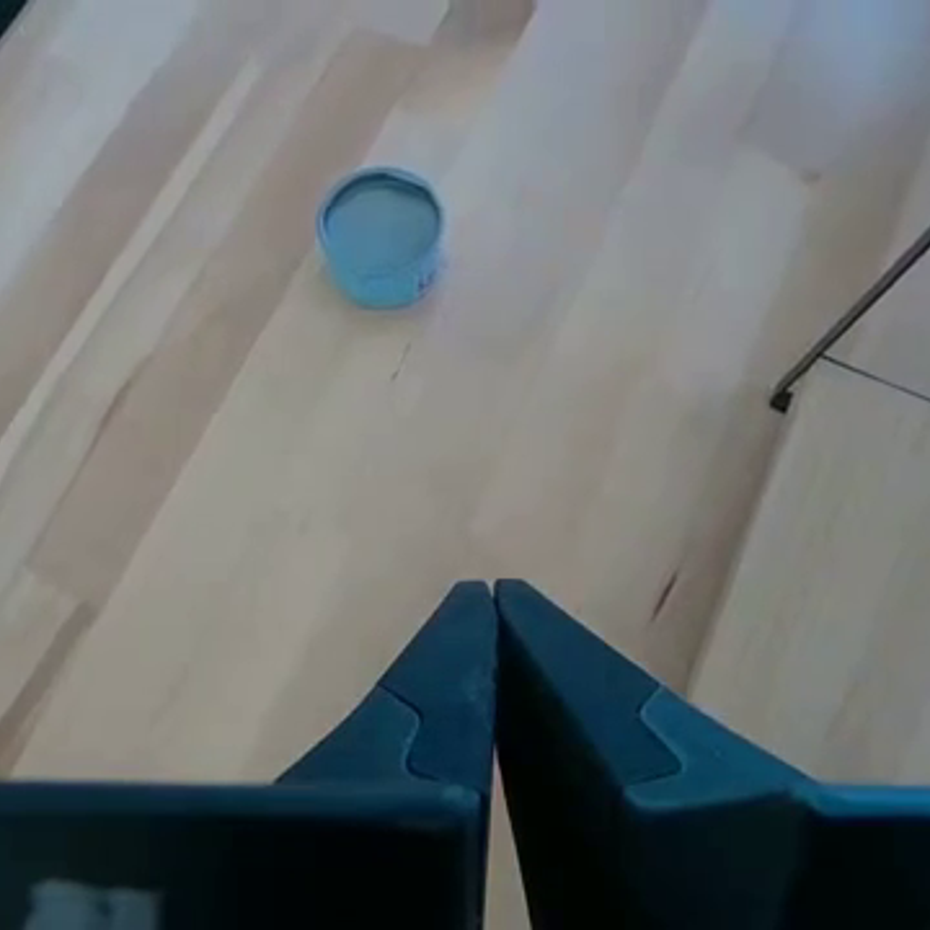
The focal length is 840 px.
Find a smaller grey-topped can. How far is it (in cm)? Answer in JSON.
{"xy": [383, 210], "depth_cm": 43.1}
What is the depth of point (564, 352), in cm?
43.2
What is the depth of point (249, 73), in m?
0.492
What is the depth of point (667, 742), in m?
0.064
